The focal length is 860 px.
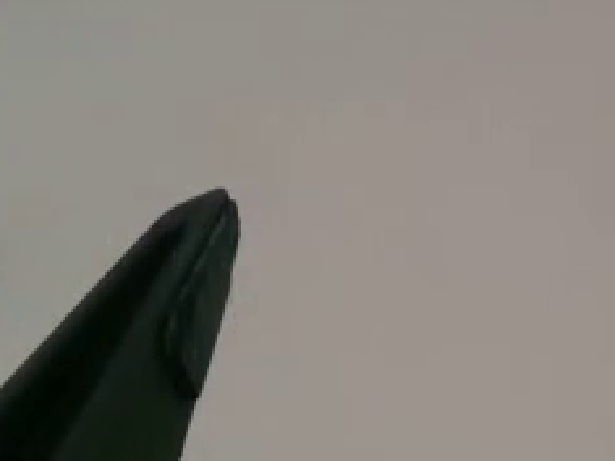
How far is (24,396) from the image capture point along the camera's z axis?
3.49 inches

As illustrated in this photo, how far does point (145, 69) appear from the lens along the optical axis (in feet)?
2.050

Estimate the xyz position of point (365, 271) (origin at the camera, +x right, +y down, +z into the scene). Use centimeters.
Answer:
(3.1, 2.1, 44.4)

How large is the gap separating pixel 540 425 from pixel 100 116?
1.169 ft

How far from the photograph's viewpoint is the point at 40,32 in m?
0.683

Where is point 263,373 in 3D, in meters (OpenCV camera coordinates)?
(-0.018, 0.065, 0.405)

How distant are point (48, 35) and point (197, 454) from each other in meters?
0.405

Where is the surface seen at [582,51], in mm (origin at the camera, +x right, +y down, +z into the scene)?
(190, -126, 573)

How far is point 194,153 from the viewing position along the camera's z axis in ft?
1.776

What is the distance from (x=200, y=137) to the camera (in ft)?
1.813

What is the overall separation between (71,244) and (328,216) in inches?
5.29

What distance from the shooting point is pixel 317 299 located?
433 mm

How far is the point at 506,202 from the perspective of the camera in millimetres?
466

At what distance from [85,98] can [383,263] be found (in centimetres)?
26.1

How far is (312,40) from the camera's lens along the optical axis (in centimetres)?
62.7

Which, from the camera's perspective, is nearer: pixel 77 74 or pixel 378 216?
pixel 378 216

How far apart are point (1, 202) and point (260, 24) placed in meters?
0.227

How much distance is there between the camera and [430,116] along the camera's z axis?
538 mm

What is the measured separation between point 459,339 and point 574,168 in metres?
0.144
